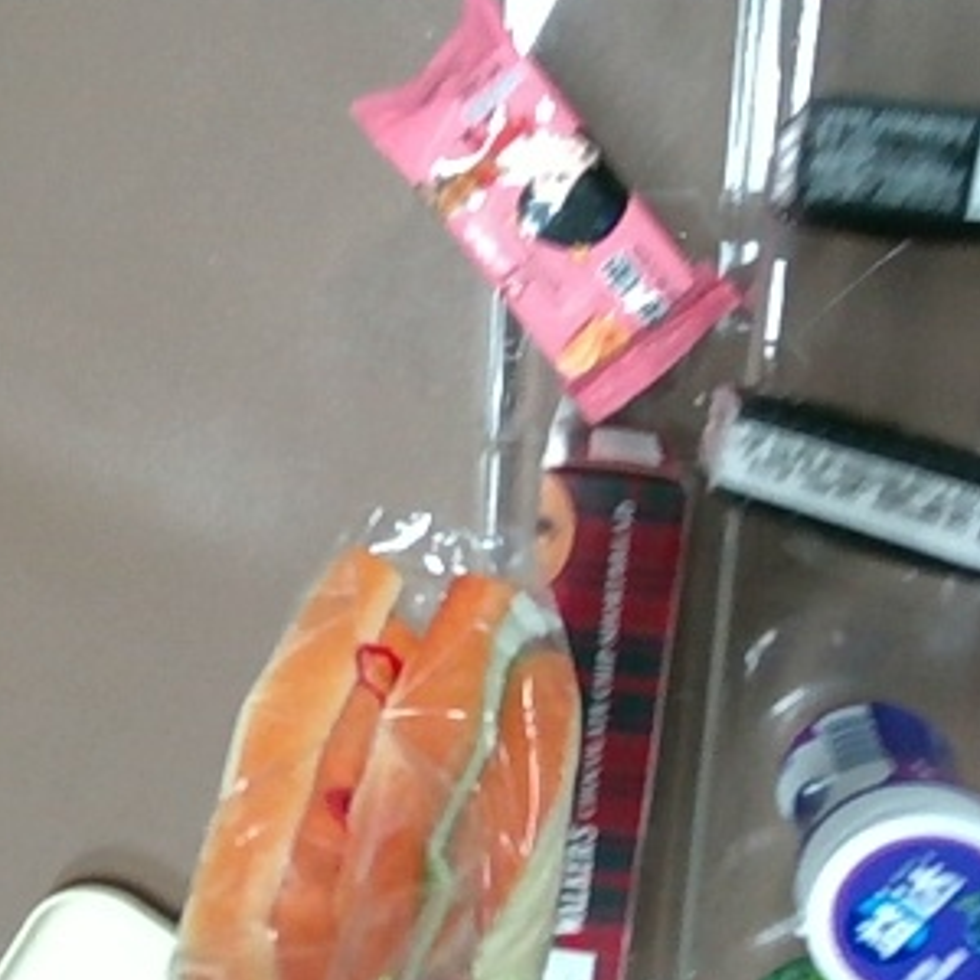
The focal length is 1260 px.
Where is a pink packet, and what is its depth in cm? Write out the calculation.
Position in the image: (478, 129)
Opposite edges: (426, 65), (669, 364)
Apparent size = √((669 - 426)² + (364 - 65)²) = 385 px
True size ≈ 11.4 cm
Distance = focal length × true size / apparent size = 1260 × 11.4 / 385 = 37.3 cm
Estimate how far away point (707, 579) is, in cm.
45.0
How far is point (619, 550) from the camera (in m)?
0.345
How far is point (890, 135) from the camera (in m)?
0.278
